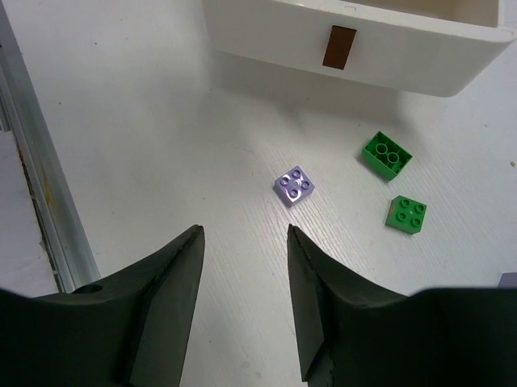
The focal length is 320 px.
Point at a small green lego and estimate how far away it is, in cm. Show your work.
Location: (384, 156)
Edge pixels: (368, 143), (401, 169)
Apparent size = sqrt((401 - 368)^2 + (169 - 143)^2) = 42 px
Real size ≈ 4.7 cm
Distance from the camera = focal length * real size / apparent size = 320 * 4.7 / 42 = 35.8 cm
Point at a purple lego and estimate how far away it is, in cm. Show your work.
Location: (293, 185)
Edge pixels: (278, 196), (307, 177)
Apparent size = sqrt((307 - 278)^2 + (196 - 177)^2) = 35 px
Real size ≈ 3.9 cm
Distance from the camera = focal length * real size / apparent size = 320 * 3.9 / 35 = 35.7 cm
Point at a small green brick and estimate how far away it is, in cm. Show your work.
Location: (406, 214)
Edge pixels: (401, 230), (411, 200)
Apparent size = sqrt((411 - 401)^2 + (230 - 200)^2) = 32 px
Real size ≈ 3.4 cm
Distance from the camera = focal length * real size / apparent size = 320 * 3.4 / 32 = 34.0 cm
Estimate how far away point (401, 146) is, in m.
0.380
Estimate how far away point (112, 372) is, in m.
0.063
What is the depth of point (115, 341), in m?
0.058
